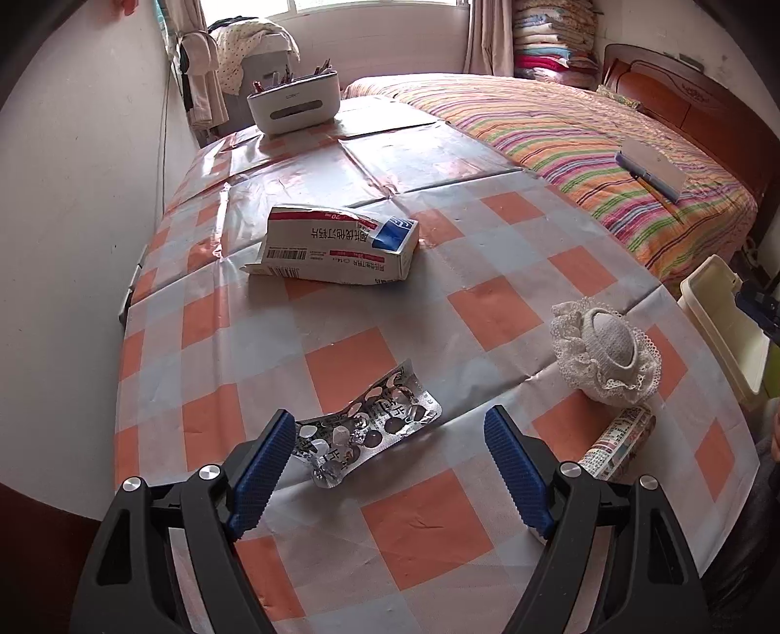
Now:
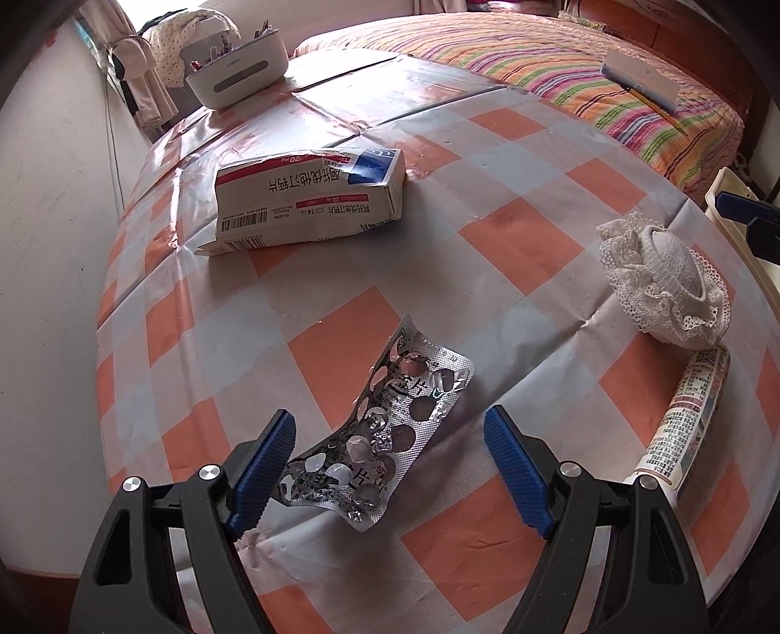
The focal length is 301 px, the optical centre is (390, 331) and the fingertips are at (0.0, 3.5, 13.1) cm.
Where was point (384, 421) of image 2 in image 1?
[365, 424]
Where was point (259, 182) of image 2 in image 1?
[304, 227]
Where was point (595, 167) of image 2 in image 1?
[577, 254]
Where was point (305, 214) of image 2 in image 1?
[335, 261]
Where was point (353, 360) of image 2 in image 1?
[352, 376]
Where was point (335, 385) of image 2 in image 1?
[335, 390]
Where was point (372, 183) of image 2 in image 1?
[389, 250]
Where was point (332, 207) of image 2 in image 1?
[356, 260]
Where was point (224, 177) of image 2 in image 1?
[277, 215]
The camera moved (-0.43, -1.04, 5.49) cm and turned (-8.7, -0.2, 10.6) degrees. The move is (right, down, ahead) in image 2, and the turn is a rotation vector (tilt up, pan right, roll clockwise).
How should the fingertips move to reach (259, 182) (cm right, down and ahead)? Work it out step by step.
In image 1: (304, 227)
Lens distortion: too large to triangulate
Depth by eye ≈ 16.2 cm
Right of the camera ≈ -8.4 cm
Down from the camera ≈ -9.6 cm
Offset = (right, down, depth) − fingertips = (-8.4, -9.6, 16.2) − (0.0, 3.5, 13.1) = (-8.4, -13.1, 3.1) cm
Between the fingers? no
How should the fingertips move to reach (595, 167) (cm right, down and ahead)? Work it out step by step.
In image 1: (577, 254)
Lens distortion: too large to triangulate
Depth by eye ≈ 17.5 cm
Right of the camera ≈ 16.9 cm
Down from the camera ≈ -13.5 cm
Offset = (right, down, depth) − fingertips = (16.9, -13.5, 17.5) − (0.0, 3.5, 13.1) = (16.9, -17.0, 4.4) cm
Between the fingers? no
